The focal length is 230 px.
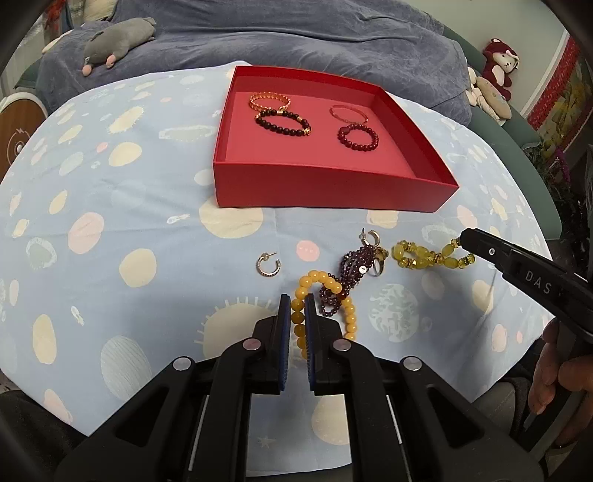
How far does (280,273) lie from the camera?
0.551 feet

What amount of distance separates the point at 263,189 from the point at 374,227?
10.8 centimetres

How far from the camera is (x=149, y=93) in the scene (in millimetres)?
274

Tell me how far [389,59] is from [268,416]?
1321mm

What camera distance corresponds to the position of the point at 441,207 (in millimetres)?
249

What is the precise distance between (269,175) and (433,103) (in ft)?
3.71

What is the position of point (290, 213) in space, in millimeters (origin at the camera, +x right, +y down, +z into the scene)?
(-6, -24, 196)

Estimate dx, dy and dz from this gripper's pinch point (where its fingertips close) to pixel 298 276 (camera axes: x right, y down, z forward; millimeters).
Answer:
(1, -8, 39)

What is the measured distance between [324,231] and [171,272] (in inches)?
5.07

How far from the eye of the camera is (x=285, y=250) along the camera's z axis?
0.584 ft

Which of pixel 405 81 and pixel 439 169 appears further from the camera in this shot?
pixel 405 81

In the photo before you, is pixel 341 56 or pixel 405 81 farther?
pixel 405 81

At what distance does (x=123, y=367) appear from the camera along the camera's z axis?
107mm

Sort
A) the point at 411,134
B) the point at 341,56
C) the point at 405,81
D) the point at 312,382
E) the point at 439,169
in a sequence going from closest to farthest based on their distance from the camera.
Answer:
1. the point at 312,382
2. the point at 439,169
3. the point at 411,134
4. the point at 341,56
5. the point at 405,81

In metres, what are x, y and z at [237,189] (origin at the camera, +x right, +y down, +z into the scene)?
(-0.045, -0.039, 0.167)

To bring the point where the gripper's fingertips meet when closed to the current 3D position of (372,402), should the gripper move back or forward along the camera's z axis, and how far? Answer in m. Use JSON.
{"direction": "back", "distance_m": 0.080}

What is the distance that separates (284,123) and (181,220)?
7.08 inches

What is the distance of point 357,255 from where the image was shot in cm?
16.9

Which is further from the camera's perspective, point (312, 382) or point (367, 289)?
point (367, 289)

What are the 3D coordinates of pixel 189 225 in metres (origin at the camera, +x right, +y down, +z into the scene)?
(-0.088, -0.012, 0.171)

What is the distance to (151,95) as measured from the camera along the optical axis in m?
0.27

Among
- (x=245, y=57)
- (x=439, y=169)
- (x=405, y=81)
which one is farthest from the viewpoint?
(x=405, y=81)

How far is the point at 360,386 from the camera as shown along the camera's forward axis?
0.06 metres

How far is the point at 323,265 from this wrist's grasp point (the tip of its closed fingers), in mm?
54

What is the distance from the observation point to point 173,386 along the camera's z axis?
0.05m

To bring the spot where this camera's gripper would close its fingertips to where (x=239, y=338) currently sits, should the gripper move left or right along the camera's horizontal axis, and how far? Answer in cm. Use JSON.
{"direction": "left", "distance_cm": 3.8}

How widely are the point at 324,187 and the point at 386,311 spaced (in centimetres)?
11.2
